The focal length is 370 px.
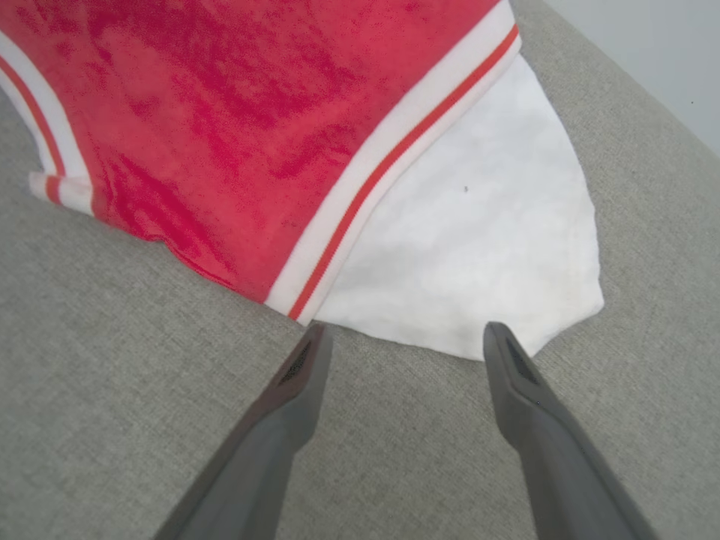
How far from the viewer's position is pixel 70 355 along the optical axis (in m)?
0.133

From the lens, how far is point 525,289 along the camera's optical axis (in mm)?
150

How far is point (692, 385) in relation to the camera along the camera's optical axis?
167mm

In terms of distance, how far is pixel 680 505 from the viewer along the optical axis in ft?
0.484

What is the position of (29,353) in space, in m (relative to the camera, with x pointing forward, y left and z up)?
(0.132, 0.111, -0.028)

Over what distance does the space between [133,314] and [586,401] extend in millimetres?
184

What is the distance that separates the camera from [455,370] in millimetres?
148

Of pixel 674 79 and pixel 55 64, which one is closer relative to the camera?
pixel 55 64

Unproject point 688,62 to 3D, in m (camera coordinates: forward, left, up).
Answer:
(0.336, -0.333, 0.212)

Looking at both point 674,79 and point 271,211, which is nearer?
point 271,211

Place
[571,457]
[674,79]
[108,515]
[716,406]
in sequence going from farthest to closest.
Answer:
1. [674,79]
2. [716,406]
3. [108,515]
4. [571,457]

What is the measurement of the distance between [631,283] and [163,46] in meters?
0.238

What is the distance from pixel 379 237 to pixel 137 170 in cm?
9.3

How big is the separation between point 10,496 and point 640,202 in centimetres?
30.6

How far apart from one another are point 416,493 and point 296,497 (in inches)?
1.70

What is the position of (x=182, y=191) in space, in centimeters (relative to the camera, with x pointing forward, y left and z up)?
(14.5, 6.6, 2.9)

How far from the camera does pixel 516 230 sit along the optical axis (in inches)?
6.02

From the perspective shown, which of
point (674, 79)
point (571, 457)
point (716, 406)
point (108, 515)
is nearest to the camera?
point (571, 457)

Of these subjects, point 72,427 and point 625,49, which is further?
point 625,49

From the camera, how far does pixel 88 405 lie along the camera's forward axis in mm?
131

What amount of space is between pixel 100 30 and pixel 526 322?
0.678ft

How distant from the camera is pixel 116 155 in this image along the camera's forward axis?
14.6 centimetres

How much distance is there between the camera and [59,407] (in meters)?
0.130
